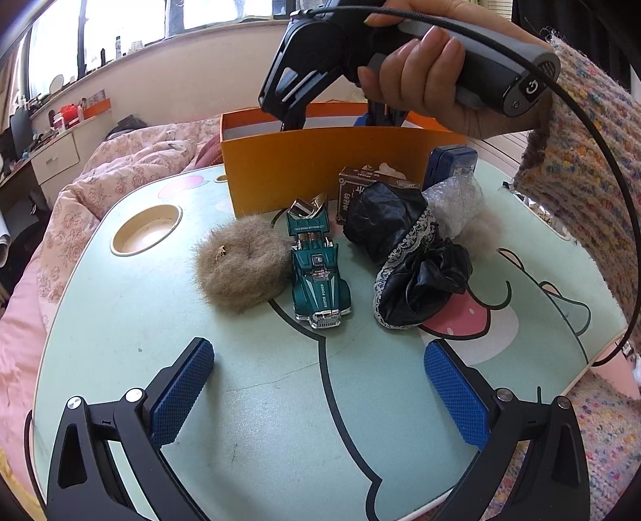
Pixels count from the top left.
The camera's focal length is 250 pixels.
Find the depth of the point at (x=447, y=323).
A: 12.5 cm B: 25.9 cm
A
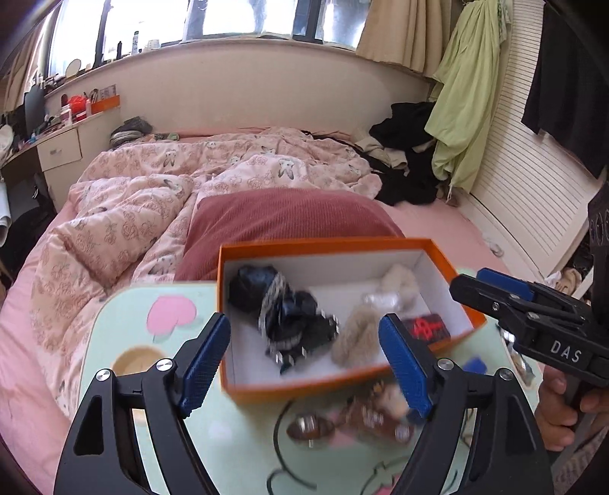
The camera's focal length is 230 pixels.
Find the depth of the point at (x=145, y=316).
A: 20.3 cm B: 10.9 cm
A
